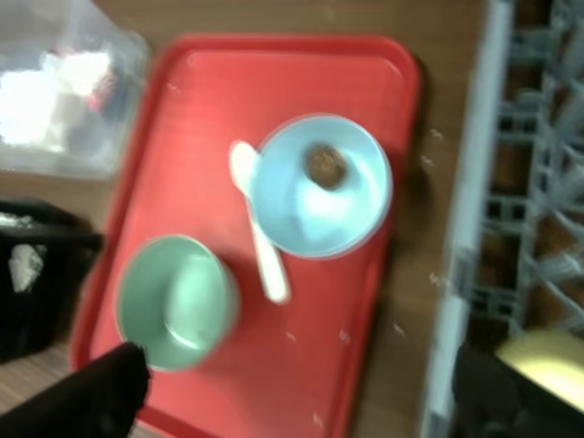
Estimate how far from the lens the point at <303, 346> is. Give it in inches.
13.7 inches

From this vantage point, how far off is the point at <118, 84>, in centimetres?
47.3 centimetres

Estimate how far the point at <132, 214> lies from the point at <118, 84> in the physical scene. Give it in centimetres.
16.1 centimetres

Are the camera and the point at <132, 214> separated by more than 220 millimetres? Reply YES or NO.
YES

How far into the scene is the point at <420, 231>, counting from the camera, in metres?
0.334 metres

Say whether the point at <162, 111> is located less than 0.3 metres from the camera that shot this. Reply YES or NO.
NO

